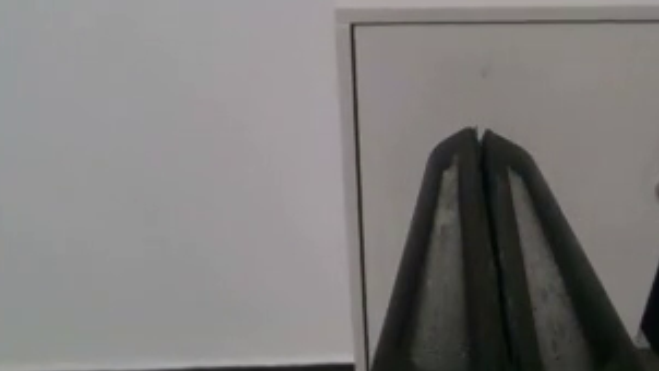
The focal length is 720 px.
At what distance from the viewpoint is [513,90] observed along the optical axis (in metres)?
0.44

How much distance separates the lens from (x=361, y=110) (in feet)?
1.48

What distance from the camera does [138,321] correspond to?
1.00 m

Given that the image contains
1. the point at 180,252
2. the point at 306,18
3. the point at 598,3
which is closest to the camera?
the point at 598,3

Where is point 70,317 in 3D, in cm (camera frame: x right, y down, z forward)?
(-33.9, 17.6, 100.3)

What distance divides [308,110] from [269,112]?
0.04 meters

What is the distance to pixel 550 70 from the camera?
1.416 feet

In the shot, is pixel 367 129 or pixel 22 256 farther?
pixel 22 256

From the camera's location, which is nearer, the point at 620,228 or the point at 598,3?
the point at 598,3

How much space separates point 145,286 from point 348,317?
10.57 inches

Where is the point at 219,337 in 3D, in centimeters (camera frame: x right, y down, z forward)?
(-14.9, 21.0, 101.9)

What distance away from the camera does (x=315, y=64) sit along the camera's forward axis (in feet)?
2.45

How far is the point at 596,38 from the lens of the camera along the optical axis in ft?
1.37

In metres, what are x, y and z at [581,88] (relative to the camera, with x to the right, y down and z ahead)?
(0.160, -0.062, 0.440)

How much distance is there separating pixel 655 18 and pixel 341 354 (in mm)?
739

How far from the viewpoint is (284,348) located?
1032mm

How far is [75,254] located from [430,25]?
65.6 cm

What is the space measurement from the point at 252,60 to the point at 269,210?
0.662ft

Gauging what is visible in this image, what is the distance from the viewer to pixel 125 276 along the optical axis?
94.9 centimetres

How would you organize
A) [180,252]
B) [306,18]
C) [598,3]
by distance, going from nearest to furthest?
1. [598,3]
2. [306,18]
3. [180,252]

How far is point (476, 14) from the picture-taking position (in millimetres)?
410

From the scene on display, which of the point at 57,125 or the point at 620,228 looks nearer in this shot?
the point at 620,228

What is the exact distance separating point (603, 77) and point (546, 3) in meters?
0.07
